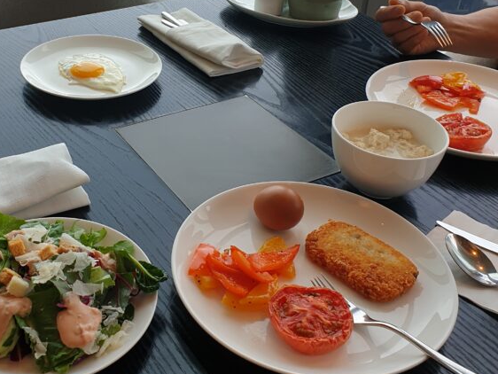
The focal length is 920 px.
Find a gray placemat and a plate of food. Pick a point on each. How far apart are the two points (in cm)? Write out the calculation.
Gray placemat: at (225, 150), depth ≈ 103.5 cm
Plate of food: at (289, 271), depth ≈ 84.9 cm
Gap in the image plane ≈ 11.3 cm
Depth gap = 103.5 - 84.9 = 18.6 cm
Straight-line distance = sqrt(gap in the image plane^2 + depth gap^2) = sqrt(11.3^2 + 18.6^2) = 21.8 cm
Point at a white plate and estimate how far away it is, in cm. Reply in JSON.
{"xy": [362, 343], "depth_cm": 77.4}
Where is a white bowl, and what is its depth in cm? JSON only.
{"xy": [385, 166], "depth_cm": 91.9}
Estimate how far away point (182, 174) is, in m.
0.99
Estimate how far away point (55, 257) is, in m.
0.79
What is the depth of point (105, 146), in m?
1.04
